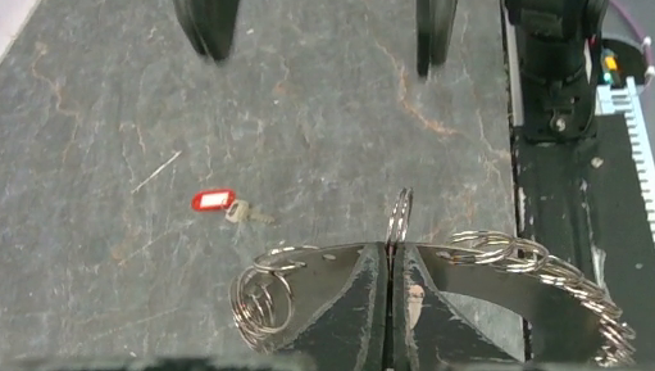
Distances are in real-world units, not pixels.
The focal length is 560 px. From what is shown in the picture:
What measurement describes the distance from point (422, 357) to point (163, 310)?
504mm

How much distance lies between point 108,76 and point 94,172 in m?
0.164

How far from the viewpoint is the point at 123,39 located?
2.663 ft

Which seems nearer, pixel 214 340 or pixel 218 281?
pixel 214 340

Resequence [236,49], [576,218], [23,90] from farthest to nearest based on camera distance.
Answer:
[23,90] > [236,49] > [576,218]

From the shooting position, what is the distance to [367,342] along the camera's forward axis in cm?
8.4

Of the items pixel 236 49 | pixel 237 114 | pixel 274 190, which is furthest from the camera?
pixel 236 49

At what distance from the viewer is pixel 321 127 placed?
623 mm

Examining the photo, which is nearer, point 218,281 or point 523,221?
point 523,221

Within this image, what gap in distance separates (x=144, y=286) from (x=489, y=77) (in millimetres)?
420

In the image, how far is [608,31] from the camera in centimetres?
59.4

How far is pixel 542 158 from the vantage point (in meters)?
0.523

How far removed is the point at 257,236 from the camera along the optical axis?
56.2 centimetres

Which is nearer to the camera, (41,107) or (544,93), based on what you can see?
(544,93)

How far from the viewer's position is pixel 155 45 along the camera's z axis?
783 mm

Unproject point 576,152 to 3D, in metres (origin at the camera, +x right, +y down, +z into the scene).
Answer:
(0.244, -0.033, 0.516)

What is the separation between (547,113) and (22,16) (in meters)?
0.799

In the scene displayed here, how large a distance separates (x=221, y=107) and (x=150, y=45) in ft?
0.594

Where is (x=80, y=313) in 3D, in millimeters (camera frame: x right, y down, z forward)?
(-235, 123, 565)

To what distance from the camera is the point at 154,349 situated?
0.521 metres

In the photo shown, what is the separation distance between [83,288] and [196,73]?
29.4cm

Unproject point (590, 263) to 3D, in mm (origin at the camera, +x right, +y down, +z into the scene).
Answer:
(227, 68, 453)

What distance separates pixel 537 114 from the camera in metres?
0.544
